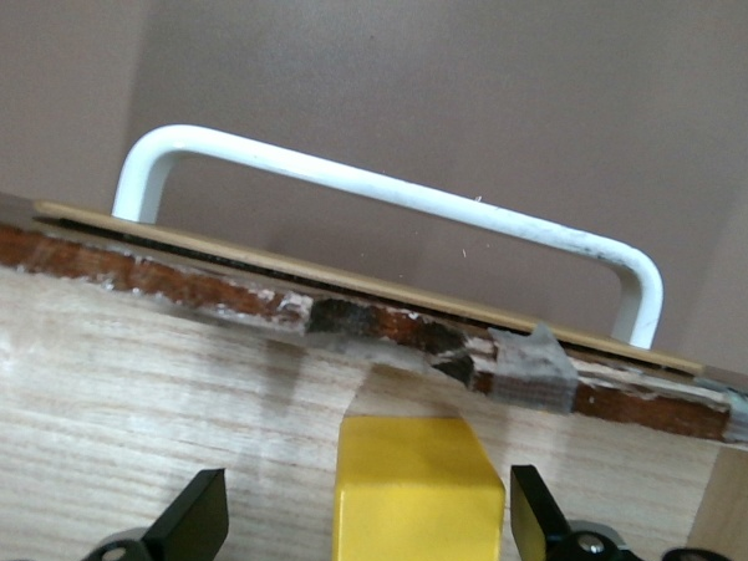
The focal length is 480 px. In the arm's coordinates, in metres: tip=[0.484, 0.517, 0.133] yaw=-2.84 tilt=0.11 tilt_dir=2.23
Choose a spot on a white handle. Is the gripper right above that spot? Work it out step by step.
White handle: at (151, 161)
Where the gripper would land: (369, 475)
Error right in the picture ≈ -0.057 m
Error up in the picture ≈ 0.104 m
Picture right, in the arm's axes = (cos(yaw), sin(yaw)) = (cos(-2.84), sin(-2.84)) = (-0.955, -0.297)
Picture up, in the arm's axes = (-sin(yaw), cos(yaw)) = (0.297, -0.955)
Move = error right × picture right + error up × picture up = -0.057 × (-0.955, -0.297) + 0.104 × (0.297, -0.955) = (0.085, -0.082) m
Goal = tip + move = (0.484, 0.517) + (0.085, -0.082) = (0.569, 0.435) m
Distance to move = √(0.085² + (-0.082)²) = 0.118 m
Lined up (within 0.02 m)? 0.118 ≥ 0.02, so no
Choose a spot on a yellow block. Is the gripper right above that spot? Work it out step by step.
Yellow block: at (418, 490)
Where the gripper would land: (369, 475)
Error right in the picture ≈ 0.014 m
Error up in the picture ≈ 0.015 m, after correcting for the viewing angle (in raw pixels, the point is below the landing spot)
Picture right, in the arm's axes = (cos(yaw), sin(yaw)) = (cos(-2.84), sin(-2.84)) = (-0.955, -0.297)
Picture up, in the arm's axes = (-sin(yaw), cos(yaw)) = (0.297, -0.955)
Move = error right × picture right + error up × picture up = 0.014 × (-0.955, -0.297) + 0.015 × (0.297, -0.955) = (-0.009, -0.018) m
Goal = tip + move = (0.484, 0.517) + (-0.009, -0.018) = (0.475, 0.499) m
Distance to move = √((-0.009)² + (-0.018)²) = 0.02012 m
Lined up (within 0.02 m)? 0.02012 ≥ 0.02, so no
